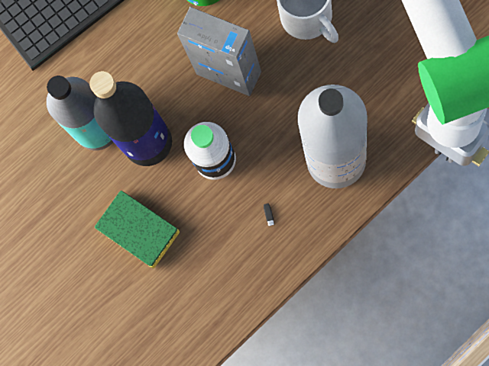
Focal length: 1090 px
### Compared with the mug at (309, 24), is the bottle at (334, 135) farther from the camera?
nope

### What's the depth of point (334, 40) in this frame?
5.3 feet

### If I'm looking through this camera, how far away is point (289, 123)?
5.4 feet

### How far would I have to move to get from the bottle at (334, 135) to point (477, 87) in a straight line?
0.8 feet

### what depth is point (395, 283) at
7.7 feet

